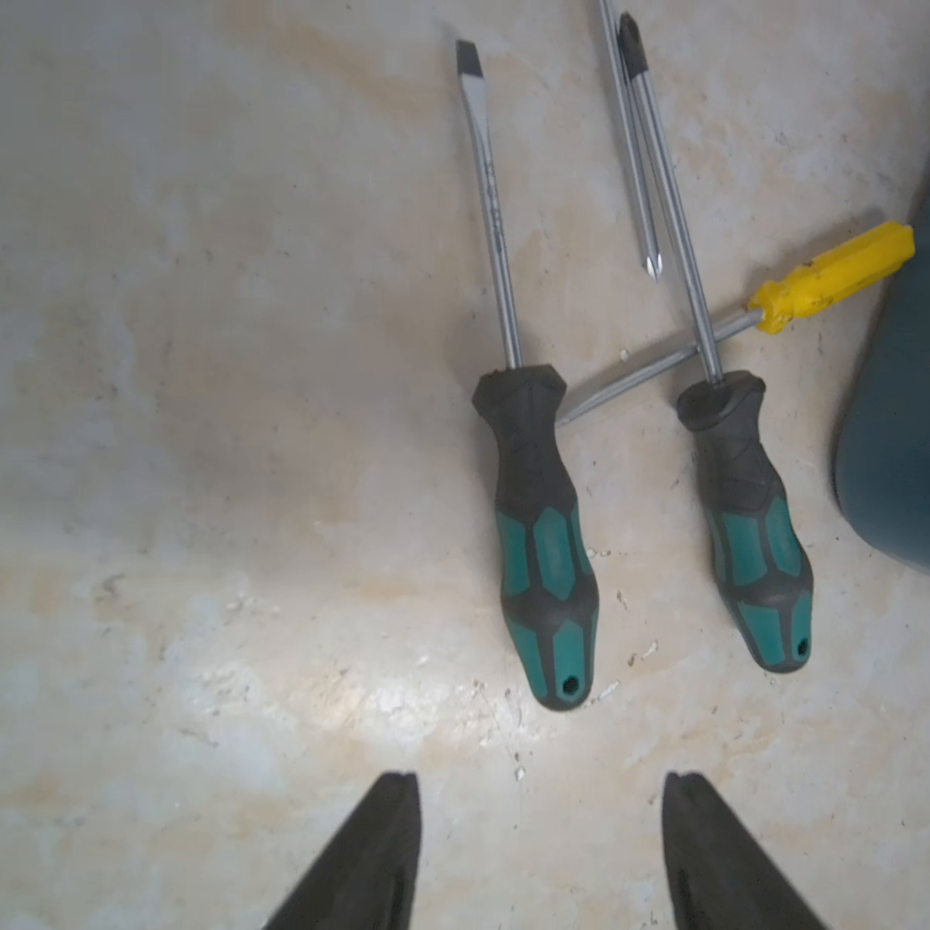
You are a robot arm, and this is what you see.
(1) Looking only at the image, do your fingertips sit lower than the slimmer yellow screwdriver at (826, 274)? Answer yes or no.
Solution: Yes.
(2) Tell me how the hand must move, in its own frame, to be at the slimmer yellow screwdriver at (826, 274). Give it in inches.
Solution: Move 4.2 inches to the right, 2.7 inches up and 5.3 inches forward.
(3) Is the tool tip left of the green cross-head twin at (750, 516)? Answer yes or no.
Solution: Yes.
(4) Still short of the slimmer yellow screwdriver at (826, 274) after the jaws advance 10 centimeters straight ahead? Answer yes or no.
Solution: Yes.
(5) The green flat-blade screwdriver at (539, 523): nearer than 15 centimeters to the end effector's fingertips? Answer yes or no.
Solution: Yes.
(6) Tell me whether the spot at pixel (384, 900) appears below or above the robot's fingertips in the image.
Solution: In the image, the spot at pixel (384, 900) is below the robot's fingertips.
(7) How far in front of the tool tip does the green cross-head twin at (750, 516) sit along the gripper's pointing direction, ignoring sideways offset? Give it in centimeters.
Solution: Looks like 9.1 centimeters.
